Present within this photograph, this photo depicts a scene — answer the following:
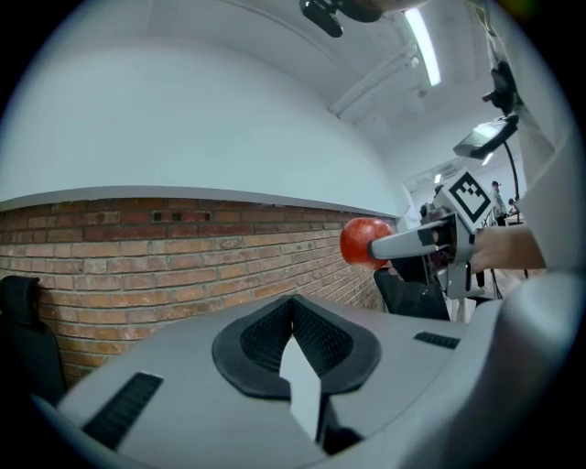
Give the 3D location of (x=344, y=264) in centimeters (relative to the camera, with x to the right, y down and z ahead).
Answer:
(39.2, 23.7, 96.5)

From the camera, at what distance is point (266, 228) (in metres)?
0.66

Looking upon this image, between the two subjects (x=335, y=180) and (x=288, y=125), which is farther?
(x=335, y=180)

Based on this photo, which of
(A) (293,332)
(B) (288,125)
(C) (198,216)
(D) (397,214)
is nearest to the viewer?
(A) (293,332)

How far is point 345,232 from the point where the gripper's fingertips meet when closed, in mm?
116

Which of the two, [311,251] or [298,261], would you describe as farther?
[311,251]

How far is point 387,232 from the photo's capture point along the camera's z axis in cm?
17.1

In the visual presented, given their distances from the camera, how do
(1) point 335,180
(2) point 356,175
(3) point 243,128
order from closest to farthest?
(3) point 243,128 < (1) point 335,180 < (2) point 356,175

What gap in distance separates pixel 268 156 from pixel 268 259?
481mm

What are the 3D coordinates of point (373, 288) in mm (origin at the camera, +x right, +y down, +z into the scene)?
(795, 546, 1178)

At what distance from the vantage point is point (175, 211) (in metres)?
0.43

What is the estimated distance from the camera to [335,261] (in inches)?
35.62

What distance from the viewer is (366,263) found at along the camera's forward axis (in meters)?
0.17

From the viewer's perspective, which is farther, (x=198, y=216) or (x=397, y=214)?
(x=397, y=214)

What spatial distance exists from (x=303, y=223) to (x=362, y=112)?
225.7 centimetres

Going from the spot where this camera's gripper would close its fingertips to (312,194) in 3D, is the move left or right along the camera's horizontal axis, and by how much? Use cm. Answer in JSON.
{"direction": "right", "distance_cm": 10.4}

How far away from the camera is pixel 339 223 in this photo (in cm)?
103.5

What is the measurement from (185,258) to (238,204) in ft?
1.03

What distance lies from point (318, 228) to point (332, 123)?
124.5 centimetres

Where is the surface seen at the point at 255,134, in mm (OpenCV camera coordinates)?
(-169, -469, 569)

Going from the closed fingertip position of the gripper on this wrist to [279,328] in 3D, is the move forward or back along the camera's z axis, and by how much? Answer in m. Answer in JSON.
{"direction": "back", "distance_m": 0.021}

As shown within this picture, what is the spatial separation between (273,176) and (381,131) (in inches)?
112.30

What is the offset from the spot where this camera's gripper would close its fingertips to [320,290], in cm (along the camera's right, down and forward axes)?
(16.0, 29.2, 65.7)

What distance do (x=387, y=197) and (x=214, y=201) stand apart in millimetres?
2232

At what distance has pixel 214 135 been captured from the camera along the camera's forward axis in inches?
17.41

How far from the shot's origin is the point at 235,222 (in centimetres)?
57.4

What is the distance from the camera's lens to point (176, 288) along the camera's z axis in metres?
0.38
